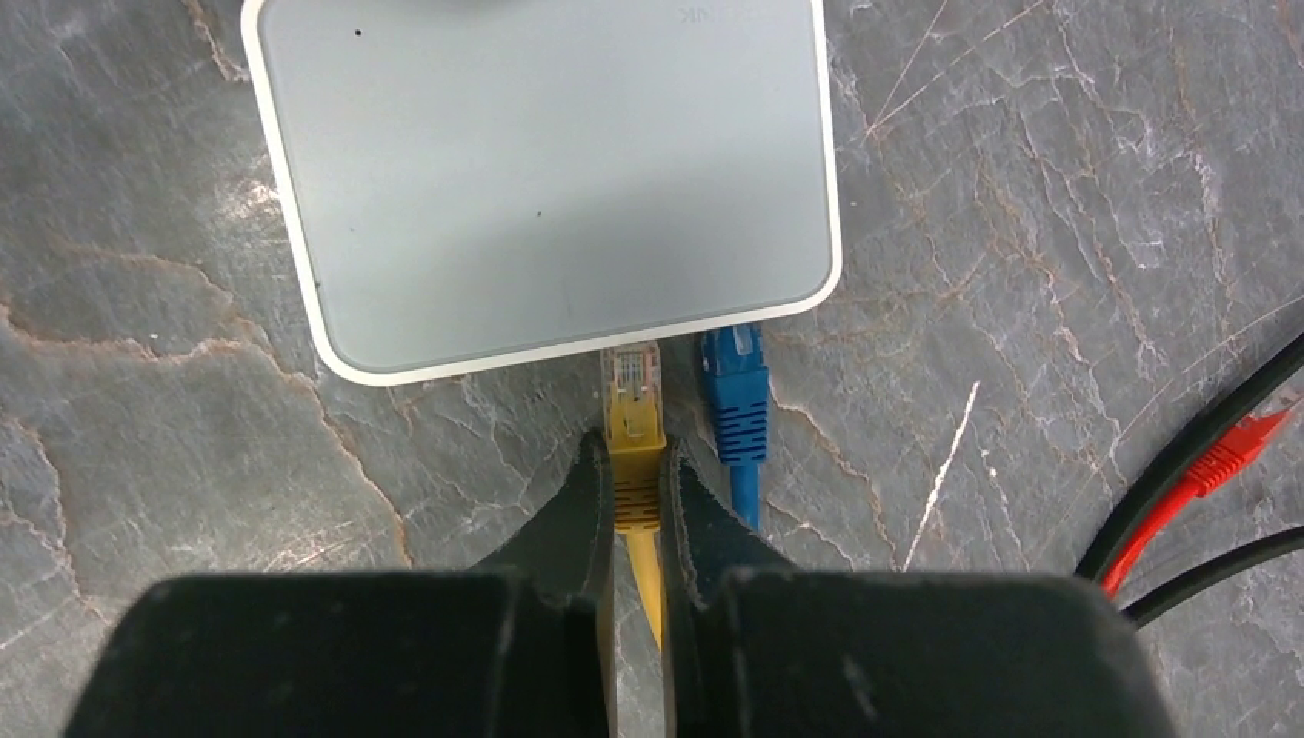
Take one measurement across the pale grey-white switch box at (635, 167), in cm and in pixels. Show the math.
Real size ≈ 10.1 cm
Opposite edges: (280, 195), (832, 153)
Apparent size = √((832 - 280)² + (195 - 153)²) = 554 px
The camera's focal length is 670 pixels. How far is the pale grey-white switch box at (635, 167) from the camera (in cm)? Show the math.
Distance from the camera = focal length · real size / apparent size = 670 · 10.1 / 554 = 12.2 cm
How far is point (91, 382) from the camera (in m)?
0.124
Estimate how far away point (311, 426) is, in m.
0.137
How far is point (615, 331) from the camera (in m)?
0.128
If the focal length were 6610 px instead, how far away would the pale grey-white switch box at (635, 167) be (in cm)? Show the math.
Distance from the camera = focal length · real size / apparent size = 6610 · 10.1 / 554 = 120.5 cm
